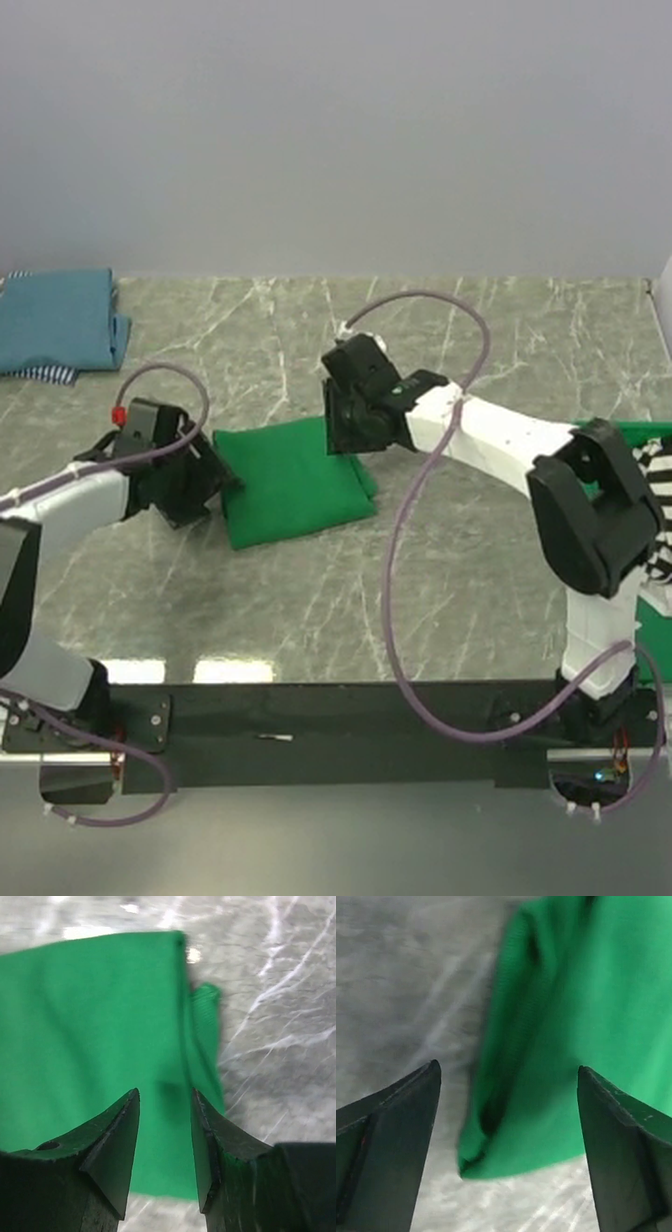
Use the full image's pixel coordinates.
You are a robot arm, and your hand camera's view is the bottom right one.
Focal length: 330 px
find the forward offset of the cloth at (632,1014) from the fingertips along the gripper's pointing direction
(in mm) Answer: 27 mm
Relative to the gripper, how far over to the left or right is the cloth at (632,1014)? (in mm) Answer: right: 59 mm
